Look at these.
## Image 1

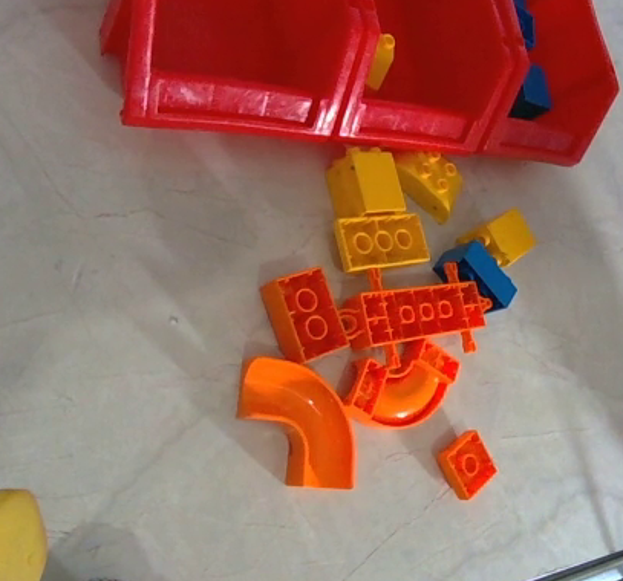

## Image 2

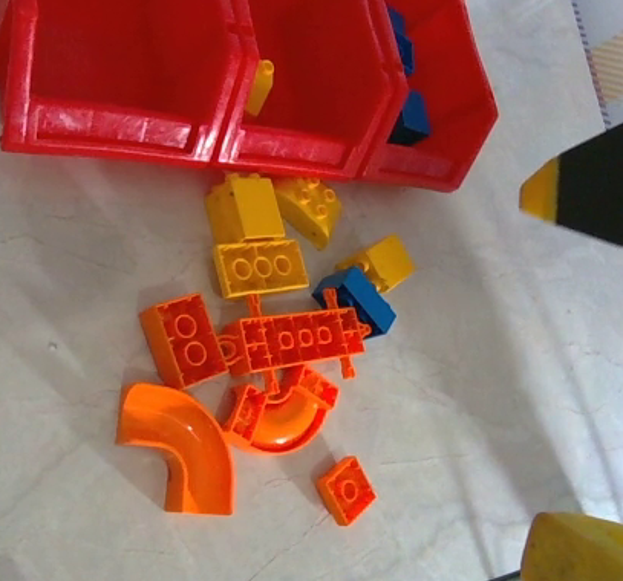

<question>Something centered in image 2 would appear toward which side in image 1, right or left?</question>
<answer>right</answer>
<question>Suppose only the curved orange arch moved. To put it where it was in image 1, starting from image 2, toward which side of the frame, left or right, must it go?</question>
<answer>right</answer>
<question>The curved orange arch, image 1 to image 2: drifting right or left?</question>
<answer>left</answer>
